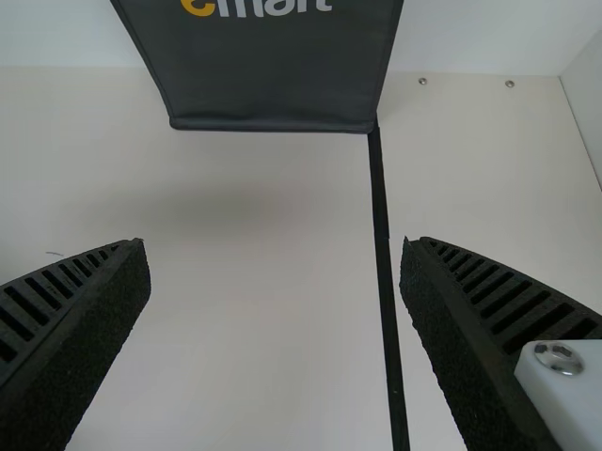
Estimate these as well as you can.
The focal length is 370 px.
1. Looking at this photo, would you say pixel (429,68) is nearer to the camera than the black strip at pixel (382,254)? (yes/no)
no
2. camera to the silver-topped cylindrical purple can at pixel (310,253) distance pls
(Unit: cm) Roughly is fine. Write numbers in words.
not found
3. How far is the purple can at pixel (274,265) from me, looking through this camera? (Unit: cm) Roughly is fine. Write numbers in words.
no purple can in this image
